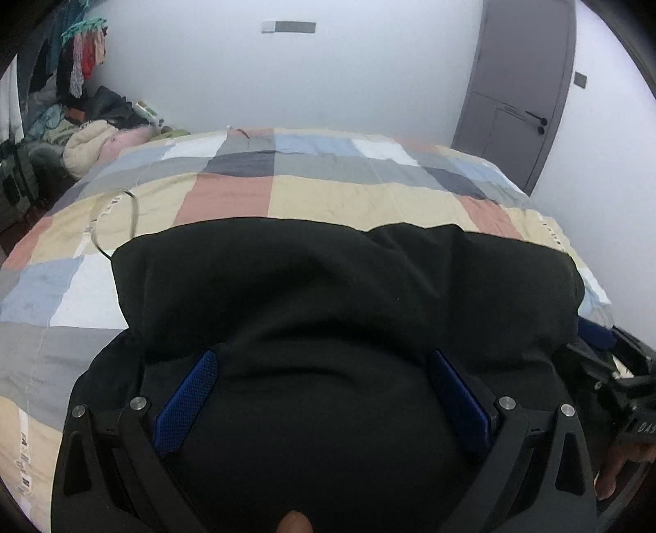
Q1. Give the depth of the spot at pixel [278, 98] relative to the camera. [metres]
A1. Its depth is about 1.393m.

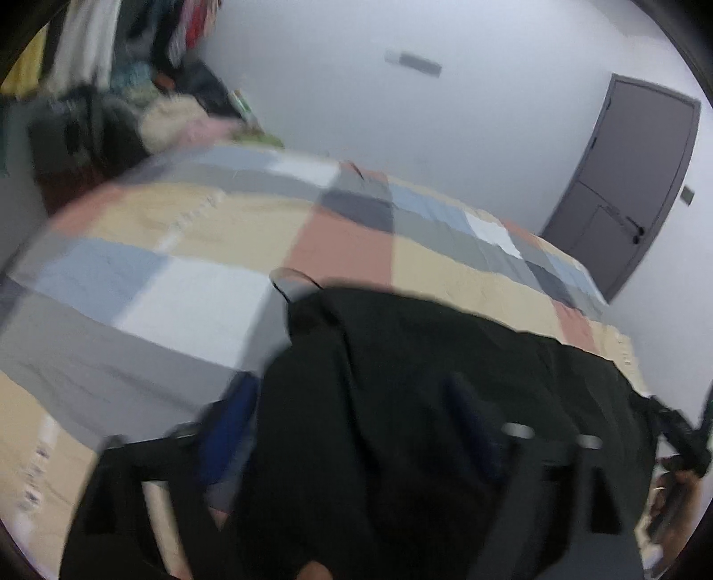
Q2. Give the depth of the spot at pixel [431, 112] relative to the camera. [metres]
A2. Its depth is about 1.374m.

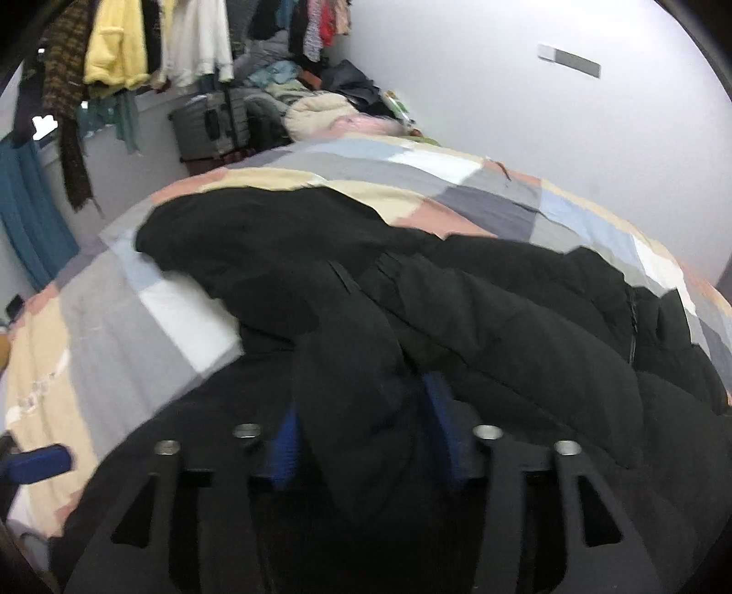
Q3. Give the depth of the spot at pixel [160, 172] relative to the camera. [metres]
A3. Its depth is about 1.412m.

